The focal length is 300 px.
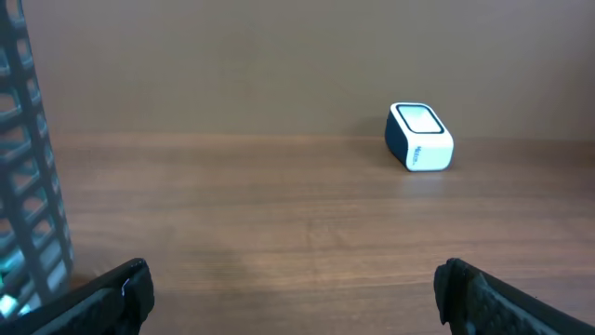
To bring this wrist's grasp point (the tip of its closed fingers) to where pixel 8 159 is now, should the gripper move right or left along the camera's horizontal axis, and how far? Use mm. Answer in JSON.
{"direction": "left", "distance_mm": 167}

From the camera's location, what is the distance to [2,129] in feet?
0.55

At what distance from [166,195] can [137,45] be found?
0.28 m

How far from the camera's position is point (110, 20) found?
48.9 centimetres

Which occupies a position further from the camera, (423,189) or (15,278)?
(423,189)

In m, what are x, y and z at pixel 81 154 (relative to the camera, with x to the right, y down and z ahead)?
(-0.372, -0.024, 0.511)

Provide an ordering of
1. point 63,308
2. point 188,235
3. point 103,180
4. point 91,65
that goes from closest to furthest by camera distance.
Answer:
point 63,308 → point 188,235 → point 103,180 → point 91,65

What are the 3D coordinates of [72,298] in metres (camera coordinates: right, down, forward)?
(-0.051, 0.029, 0.067)

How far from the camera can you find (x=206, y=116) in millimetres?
595

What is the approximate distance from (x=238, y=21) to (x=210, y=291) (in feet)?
1.42

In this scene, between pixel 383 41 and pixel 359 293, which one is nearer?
pixel 359 293

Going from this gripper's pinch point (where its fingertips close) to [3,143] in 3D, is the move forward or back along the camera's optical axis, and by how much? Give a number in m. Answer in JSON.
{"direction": "forward", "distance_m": 0.073}

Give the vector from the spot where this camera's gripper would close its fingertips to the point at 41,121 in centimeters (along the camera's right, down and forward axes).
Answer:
(-17.4, -6.5, 10.8)

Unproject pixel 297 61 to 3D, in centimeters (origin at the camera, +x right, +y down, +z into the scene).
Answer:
(-0.3, -19.8, 56.2)

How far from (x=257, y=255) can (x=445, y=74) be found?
1.724 feet

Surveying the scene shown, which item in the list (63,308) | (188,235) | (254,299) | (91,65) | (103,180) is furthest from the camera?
(91,65)

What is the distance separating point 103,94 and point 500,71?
78.4cm

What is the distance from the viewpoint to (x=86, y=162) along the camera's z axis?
48.9 centimetres

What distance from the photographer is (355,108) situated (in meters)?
0.62

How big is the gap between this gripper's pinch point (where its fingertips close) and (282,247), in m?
0.26

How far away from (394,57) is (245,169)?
35.7 centimetres

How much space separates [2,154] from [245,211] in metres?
0.26

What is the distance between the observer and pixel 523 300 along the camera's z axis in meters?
0.07

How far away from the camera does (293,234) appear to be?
0.37 metres

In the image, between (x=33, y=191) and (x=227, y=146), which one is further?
(x=227, y=146)

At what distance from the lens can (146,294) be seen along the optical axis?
0.09 meters

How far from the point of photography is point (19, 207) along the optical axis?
18.7cm
